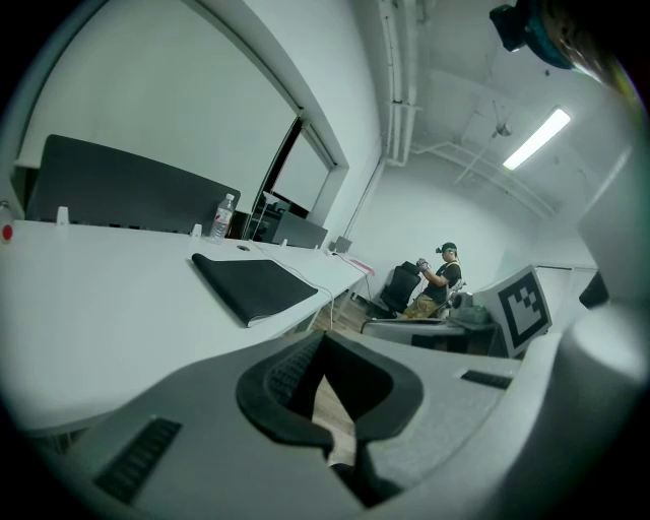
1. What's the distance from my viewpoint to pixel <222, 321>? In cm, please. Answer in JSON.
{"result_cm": 27.3}
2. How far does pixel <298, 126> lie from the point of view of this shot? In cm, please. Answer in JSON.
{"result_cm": 99.9}
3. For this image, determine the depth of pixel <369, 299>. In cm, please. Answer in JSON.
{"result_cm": 300.0}
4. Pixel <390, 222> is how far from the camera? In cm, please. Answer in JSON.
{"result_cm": 285.0}
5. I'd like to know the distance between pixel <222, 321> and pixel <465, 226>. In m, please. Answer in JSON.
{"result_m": 3.749}
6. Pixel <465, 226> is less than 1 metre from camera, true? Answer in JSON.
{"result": false}
